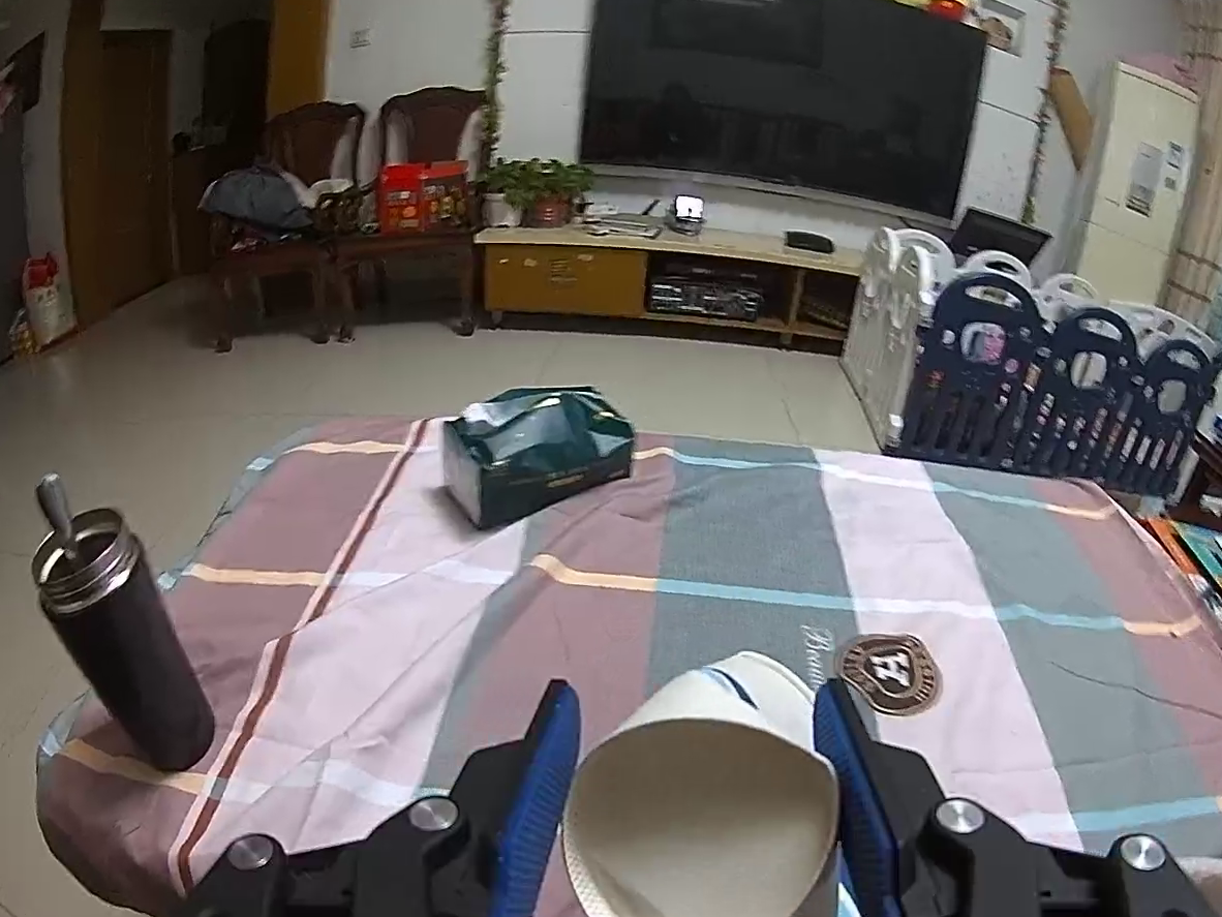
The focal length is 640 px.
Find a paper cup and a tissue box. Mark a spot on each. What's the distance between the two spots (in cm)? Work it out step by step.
Paper cup: at (710, 846), depth ≈ 9.9 cm
Tissue box: at (540, 456), depth ≈ 52.4 cm
Gap across the image ≈ 17.9 cm
Depth gap = 52.4 - 9.9 = 42.5 cm
Distance = sqrt(gap across the image^2 + depth gap^2) = sqrt(17.9^2 + 42.5^2) = 46.1 cm
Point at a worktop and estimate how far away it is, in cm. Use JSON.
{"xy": [979, 533], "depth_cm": 60.9}
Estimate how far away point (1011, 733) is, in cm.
39.7
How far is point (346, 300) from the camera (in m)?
2.196
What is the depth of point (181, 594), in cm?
39.6
